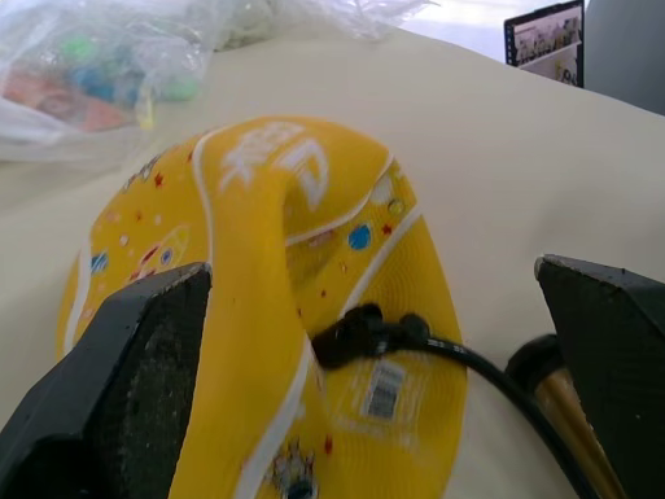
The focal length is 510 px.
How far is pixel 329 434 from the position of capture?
0.448 feet

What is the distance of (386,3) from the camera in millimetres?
685

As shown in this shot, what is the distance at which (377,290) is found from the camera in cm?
22.8

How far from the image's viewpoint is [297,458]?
128 millimetres

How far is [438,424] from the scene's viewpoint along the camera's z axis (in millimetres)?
203

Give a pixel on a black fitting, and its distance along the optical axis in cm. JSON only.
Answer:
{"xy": [366, 332], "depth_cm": 19.8}

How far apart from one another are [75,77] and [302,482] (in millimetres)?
438

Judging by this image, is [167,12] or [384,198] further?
[167,12]

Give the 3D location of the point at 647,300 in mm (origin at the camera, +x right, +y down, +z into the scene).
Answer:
(45, 7, 74)

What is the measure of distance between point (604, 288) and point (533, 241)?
325 millimetres

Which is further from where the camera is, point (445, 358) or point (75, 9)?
point (75, 9)

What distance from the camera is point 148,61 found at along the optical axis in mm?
467

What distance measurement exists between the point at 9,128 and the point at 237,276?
308 millimetres

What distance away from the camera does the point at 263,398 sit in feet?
0.411

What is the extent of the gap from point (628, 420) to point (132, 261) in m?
0.152

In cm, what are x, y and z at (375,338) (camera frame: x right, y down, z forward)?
(1.6, 3.4, 19.8)

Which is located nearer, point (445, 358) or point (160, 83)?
point (445, 358)

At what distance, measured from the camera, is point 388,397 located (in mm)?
207
